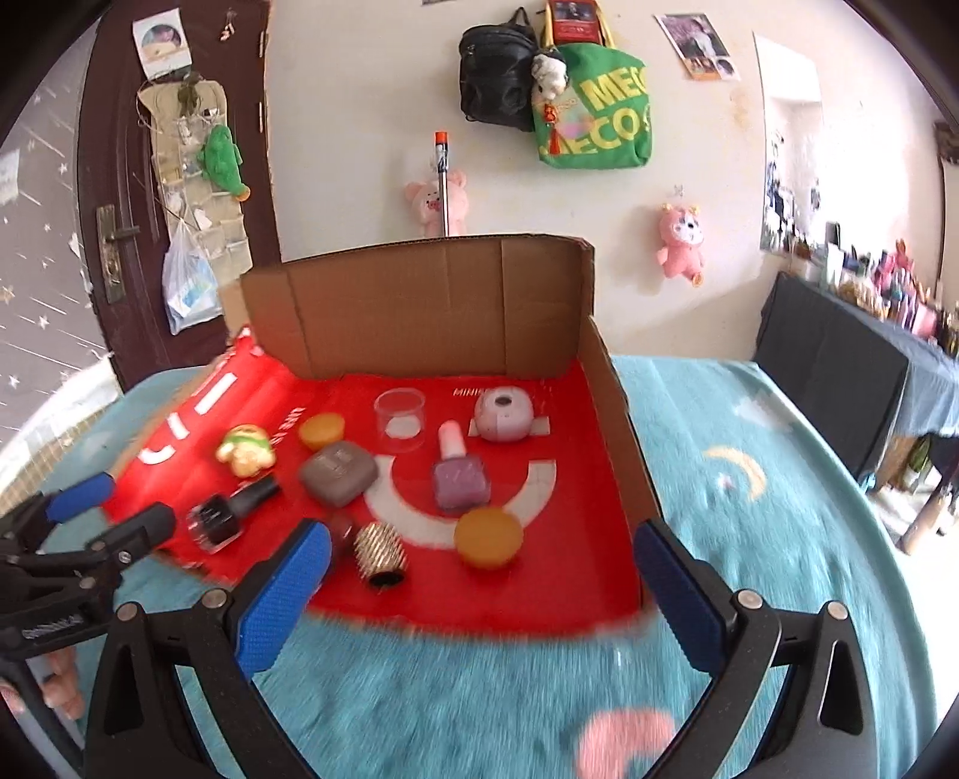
If the gold brush roller @ (381,552) marks the destination, how far should the pink round case @ (504,414) travel left/right, up/down and forward/back as the camera sees it? (Unit: m) Answer: left: 0.069 m / down: 0.072 m / back: 0.098 m
Given that the black nail-polish bottle @ (231,510) won't move, must the purple nail-polish bottle @ (459,477) go left or right to reach it? Answer: left
The pink round case @ (504,414) is where the grey case @ (339,471) has to end up. Which way does it move, left or right? Answer: right
relative to the pink round case @ (504,414), is the green-and-yellow toy @ (246,450) left or right in the picture? Answer: left
On the screen, to get to the black nail-polish bottle @ (231,510), which vertical direction does the open cardboard box @ (420,300) need to take? Answer: down
